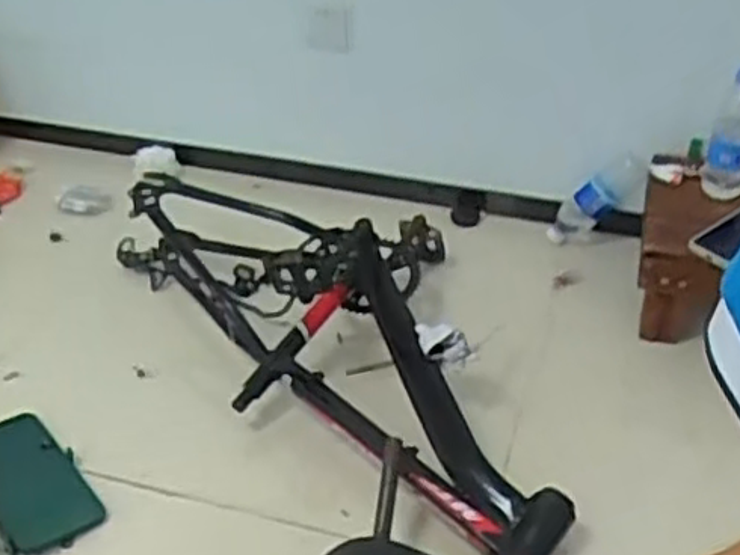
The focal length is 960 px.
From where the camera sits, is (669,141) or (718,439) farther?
(669,141)

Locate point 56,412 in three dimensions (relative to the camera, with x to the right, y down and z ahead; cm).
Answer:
(-44.9, 19.4, 137.0)

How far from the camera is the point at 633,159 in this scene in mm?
1742

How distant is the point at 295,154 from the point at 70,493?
2.645 ft

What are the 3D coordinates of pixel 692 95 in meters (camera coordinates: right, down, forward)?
(0.622, -0.351, 1.851)

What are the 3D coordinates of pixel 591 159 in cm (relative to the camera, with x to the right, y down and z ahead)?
(43.1, -23.1, 186.7)

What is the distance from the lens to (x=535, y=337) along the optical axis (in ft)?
5.22

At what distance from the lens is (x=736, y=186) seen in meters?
1.54

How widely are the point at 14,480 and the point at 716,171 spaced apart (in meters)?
1.15

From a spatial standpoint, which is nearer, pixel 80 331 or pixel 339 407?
pixel 339 407

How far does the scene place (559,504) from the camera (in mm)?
1198

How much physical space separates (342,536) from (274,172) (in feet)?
2.69

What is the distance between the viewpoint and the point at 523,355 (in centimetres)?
153.3

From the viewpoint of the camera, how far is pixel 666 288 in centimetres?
145.7

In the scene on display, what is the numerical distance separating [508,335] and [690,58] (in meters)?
0.67

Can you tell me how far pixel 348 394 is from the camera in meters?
1.40

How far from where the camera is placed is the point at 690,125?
192.2 cm

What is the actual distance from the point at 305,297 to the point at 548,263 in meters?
0.56

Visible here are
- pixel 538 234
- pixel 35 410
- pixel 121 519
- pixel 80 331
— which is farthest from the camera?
pixel 538 234

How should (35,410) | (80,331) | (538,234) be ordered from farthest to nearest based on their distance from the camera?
(538,234)
(80,331)
(35,410)

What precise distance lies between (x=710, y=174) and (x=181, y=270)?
867 millimetres

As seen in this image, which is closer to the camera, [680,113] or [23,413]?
[23,413]

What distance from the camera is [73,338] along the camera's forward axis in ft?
4.95
